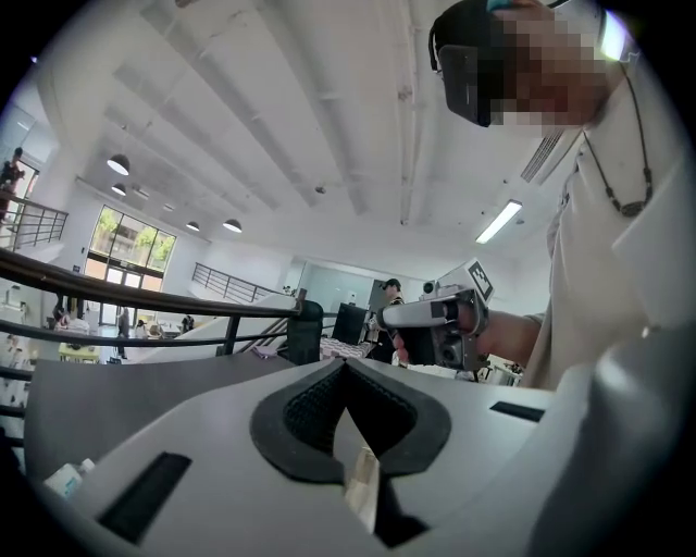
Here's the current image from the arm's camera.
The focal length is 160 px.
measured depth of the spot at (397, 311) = 19 cm
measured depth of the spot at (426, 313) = 18 cm
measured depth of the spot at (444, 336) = 21 cm
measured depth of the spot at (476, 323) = 18 cm
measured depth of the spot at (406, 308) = 19 cm
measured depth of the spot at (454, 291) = 21 cm
